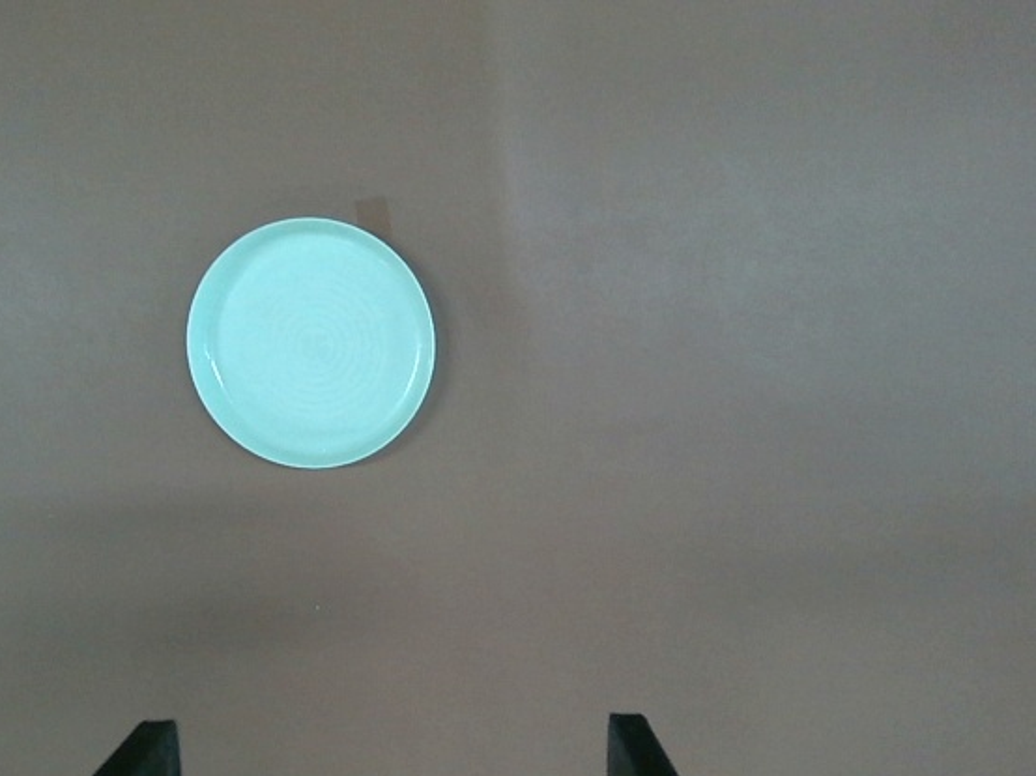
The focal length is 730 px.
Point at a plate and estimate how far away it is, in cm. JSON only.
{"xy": [311, 322], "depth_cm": 55.1}
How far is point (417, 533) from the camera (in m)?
0.574
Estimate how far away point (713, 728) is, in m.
0.596
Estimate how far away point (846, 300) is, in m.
0.549
